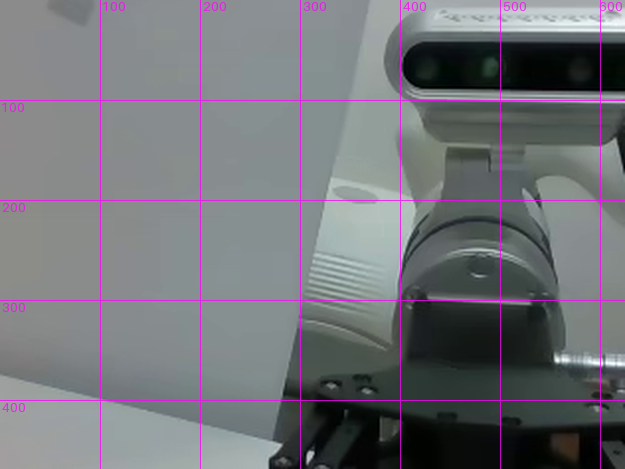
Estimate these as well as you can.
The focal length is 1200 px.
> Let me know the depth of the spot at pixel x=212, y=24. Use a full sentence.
The spot at pixel x=212, y=24 sits 32.9 inches from the camera.
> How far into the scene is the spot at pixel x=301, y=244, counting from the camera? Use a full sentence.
The spot at pixel x=301, y=244 has a depth from the camera of 33.5 inches.
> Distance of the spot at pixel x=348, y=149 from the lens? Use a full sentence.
From the viewpoint of this photo, the spot at pixel x=348, y=149 is 110.4 inches away.
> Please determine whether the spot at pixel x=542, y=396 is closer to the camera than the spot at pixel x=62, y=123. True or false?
True
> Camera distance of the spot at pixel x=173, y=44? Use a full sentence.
The depth of the spot at pixel x=173, y=44 is 33.0 inches.
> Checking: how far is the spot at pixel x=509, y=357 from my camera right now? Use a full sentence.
The camera is separated from the spot at pixel x=509, y=357 by 16.4 inches.
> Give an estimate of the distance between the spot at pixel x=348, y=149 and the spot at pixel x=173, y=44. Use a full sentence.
As the crow flies, the spot at pixel x=348, y=149 to the spot at pixel x=173, y=44 is 77.8 inches.
